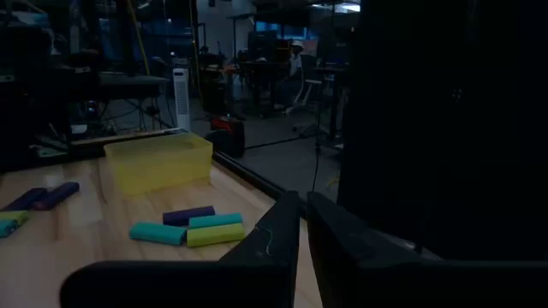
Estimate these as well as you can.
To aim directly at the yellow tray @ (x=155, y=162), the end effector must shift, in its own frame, down.
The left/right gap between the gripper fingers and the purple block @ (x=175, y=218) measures 158 mm to the left.
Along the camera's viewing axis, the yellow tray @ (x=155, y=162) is 497 mm out.
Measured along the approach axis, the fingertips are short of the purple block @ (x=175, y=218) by 251 mm.
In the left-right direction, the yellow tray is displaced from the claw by 228 mm to the left.
